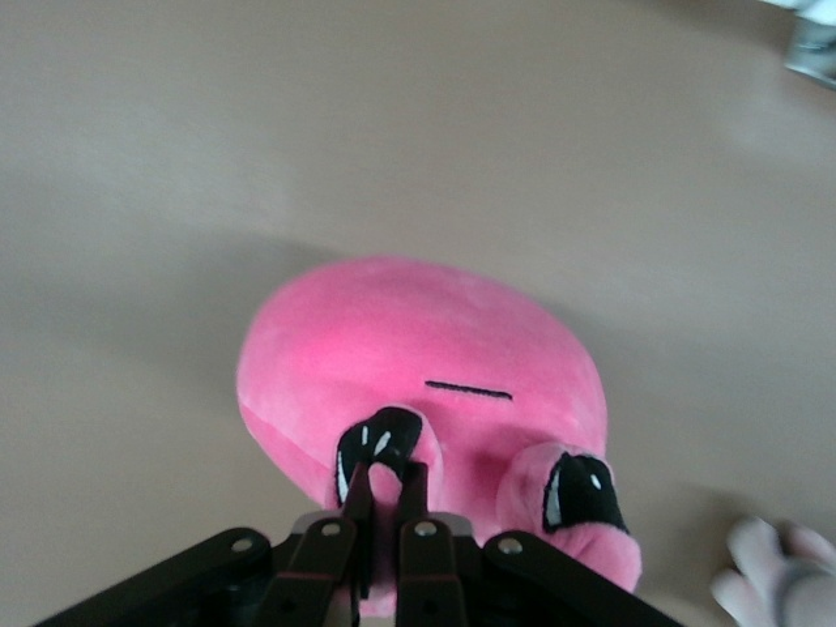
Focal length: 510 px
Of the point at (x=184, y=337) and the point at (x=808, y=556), the point at (x=184, y=337) is lower.
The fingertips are 0.26 meters off the tabletop.
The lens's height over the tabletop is 0.42 meters.
